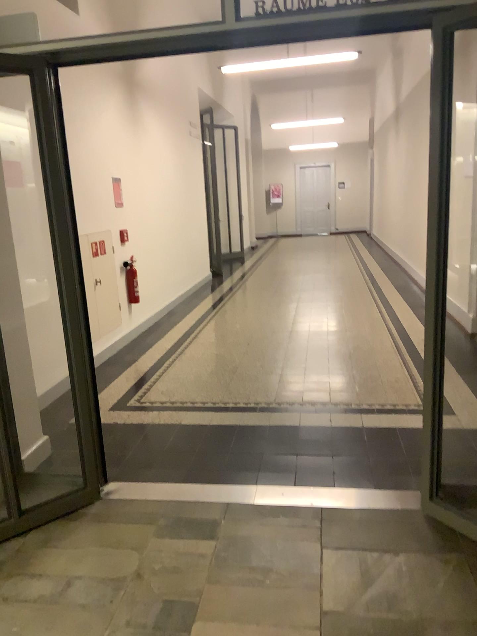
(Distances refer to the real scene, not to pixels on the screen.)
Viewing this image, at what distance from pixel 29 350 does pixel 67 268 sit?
1.72 m

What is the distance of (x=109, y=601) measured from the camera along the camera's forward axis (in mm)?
2045

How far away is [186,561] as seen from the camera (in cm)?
225

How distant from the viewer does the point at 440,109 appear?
2.06 meters

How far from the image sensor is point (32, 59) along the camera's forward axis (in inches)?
91.2

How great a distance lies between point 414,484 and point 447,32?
209 centimetres

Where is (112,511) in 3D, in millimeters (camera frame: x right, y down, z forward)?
(-625, 998, 2627)

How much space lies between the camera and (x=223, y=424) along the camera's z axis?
3629 millimetres

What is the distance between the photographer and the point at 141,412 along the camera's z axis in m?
3.90

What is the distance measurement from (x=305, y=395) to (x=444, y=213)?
224 centimetres

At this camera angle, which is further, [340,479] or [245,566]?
[340,479]

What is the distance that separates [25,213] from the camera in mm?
3971

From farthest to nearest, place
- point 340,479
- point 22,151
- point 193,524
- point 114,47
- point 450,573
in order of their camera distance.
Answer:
1. point 22,151
2. point 340,479
3. point 193,524
4. point 114,47
5. point 450,573

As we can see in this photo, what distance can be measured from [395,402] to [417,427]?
1.34ft

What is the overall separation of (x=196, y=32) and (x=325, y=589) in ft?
7.50

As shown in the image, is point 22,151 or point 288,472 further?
point 22,151

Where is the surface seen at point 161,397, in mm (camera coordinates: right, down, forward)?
(-600, 684, 4176)

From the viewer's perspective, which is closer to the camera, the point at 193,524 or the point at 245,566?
the point at 245,566

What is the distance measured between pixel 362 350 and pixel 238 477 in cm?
246

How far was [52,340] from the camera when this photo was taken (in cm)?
414

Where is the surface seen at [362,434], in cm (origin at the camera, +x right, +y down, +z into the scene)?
(80, 79, 336)

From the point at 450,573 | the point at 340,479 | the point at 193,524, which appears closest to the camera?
the point at 450,573

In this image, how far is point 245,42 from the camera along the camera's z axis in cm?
209
